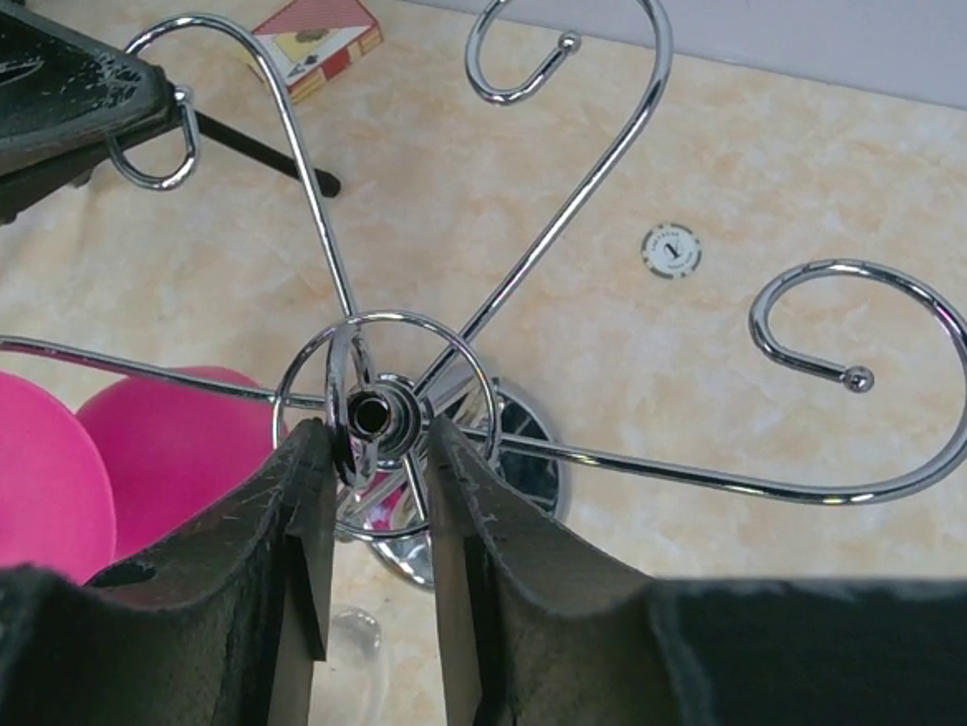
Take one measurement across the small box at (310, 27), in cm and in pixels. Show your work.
Physical size: about 7.2 cm
Opposite edges: (291, 1), (342, 71)
Size in pixels = sqrt((342 - 291)^2 + (71 - 1)^2) = 87 px
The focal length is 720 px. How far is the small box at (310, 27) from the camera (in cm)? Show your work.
Depth = focal length * physical size / size in pixels = 720 * 7.2 / 87 = 59.6 cm
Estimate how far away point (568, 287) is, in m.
0.506
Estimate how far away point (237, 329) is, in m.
0.532
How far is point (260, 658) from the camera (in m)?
0.069
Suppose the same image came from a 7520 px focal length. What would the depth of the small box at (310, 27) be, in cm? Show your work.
Depth = focal length * physical size / size in pixels = 7520 * 7.2 / 87 = 622.3 cm
